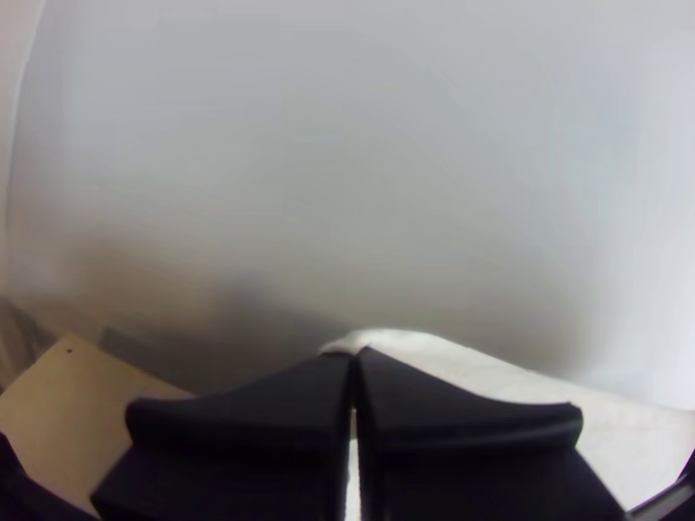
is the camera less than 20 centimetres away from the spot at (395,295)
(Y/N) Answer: N
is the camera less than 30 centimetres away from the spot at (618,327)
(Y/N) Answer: N
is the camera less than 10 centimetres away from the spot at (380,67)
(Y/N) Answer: N
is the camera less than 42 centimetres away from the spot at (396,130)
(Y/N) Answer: Y
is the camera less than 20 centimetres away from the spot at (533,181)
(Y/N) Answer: N
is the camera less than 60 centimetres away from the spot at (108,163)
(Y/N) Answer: Y
